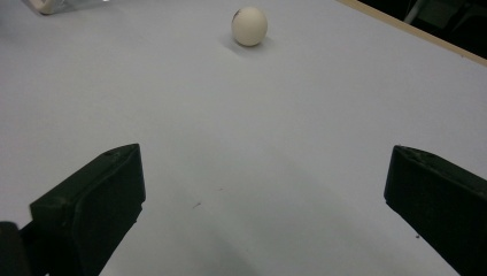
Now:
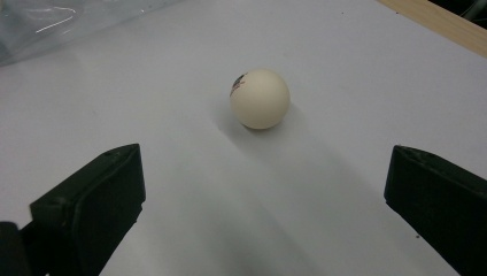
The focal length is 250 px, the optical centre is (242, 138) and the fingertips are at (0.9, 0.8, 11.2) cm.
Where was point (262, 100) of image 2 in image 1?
[251, 21]
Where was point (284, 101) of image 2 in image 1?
[264, 26]
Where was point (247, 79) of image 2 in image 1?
[242, 10]
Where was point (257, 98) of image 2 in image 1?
[248, 22]
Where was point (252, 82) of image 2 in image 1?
[245, 12]
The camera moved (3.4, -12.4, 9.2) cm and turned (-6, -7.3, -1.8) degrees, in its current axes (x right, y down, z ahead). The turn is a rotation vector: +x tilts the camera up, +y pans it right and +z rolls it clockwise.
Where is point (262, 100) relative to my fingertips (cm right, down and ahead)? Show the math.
Same point in image 1: (251, 21)
Lens distortion: small
With the camera's turn undone = (251, 21) rotated by (6, 7.3, 1.8) degrees = (289, -14)
Shift in y = -14 - 100 = -114 px
Pixels from centre = -14 - 138 = -152 px
Depth = (focal length · move down - pixels from centre · move ahead) / shift = (250 · (-12.4) - (-152) · 9.2) / (-114) = (-3100 - (-1398.4)) / (-114) = -1701.6 / (-114) = 14.9 cm
Right of the camera = (x - centre x) · depth / focal length = (262 - 242) · 14.9 / 250 = 1.2 cm
Down from the camera = (y - centre y) · depth / focal length = (100 - 138) · 14.9 / 250 = -2.3 cm
Offset = (right, down, depth) - fingertips = (1.2, -2.3, 14.9) - (0.9, 0.8, 11.2) = (0.3, -3.1, 3.7) cm
Is that point where the fingertips would close? no
